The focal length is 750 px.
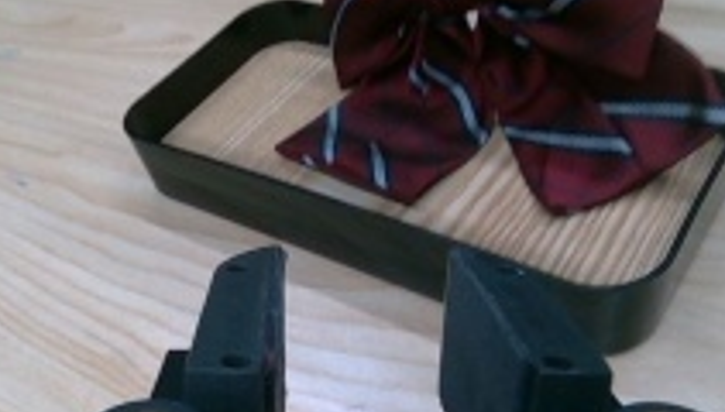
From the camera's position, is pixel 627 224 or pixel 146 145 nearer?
pixel 627 224

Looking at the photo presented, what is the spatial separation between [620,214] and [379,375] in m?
0.086

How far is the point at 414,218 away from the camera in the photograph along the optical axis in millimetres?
244

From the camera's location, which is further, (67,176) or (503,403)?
(67,176)

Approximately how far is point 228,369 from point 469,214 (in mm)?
174

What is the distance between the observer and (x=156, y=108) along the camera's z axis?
0.295 m

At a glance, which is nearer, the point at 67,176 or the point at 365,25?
the point at 365,25

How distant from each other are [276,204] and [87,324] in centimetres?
7.8

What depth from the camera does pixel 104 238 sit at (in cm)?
27.9

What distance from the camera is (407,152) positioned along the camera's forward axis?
0.259 m

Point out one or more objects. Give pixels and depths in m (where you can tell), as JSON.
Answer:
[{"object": "tray", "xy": [386, 245], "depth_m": 0.223}, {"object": "bow ties", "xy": [513, 56]}]

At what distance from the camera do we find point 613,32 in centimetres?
22.2

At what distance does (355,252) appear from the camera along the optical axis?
23.5 cm

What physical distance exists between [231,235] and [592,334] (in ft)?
0.426

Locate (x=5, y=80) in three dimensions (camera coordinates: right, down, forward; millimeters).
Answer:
(-188, -66, 387)

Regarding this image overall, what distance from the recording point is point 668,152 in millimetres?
227

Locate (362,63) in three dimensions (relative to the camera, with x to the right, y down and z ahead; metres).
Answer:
(-0.001, -0.053, 0.291)

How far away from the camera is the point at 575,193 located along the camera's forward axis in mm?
233
